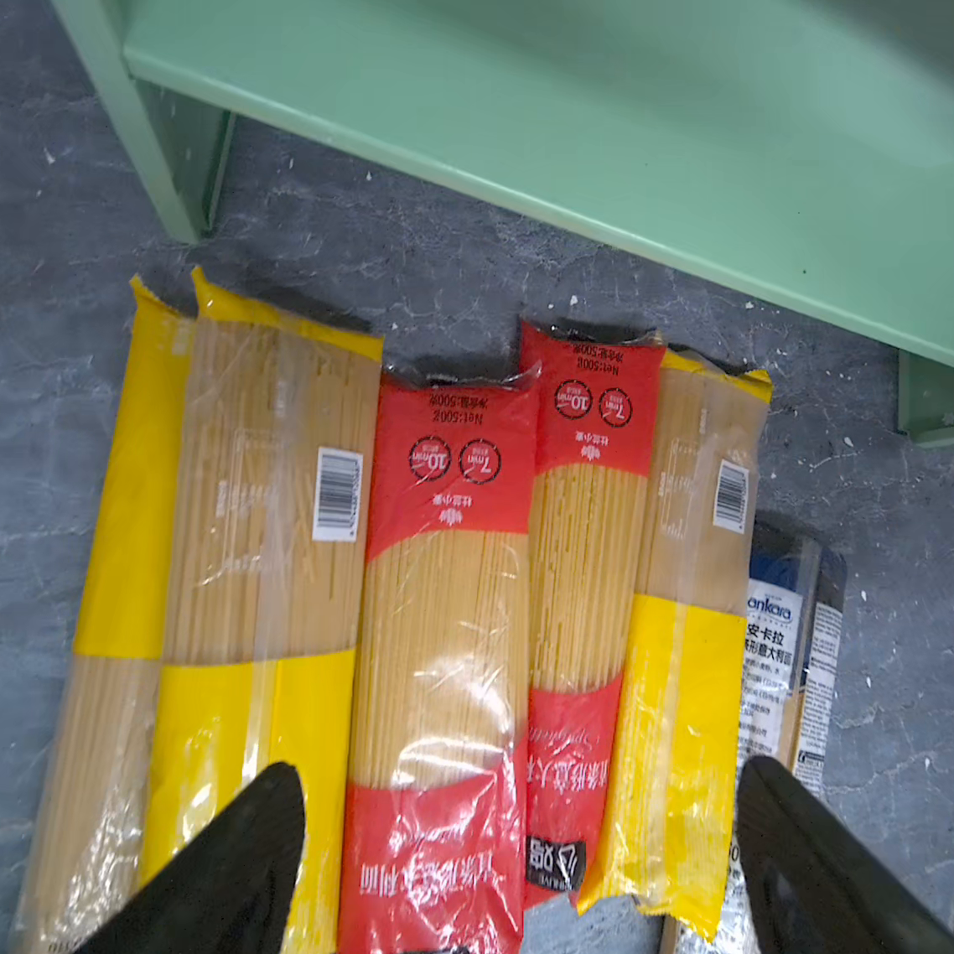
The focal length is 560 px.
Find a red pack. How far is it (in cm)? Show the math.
Location: (442, 609)
Edge pixels: (356, 678), (526, 688)
Span in the image = √((526 - 356)² + (688 - 678)²) = 170 px
Physical span ≈ 8.0 cm
Depth = focal length · physical span / span in the image = 560 · 8.0 / 170 = 26.4 cm
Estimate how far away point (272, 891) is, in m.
0.09
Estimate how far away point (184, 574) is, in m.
0.22
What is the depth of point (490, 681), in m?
0.27
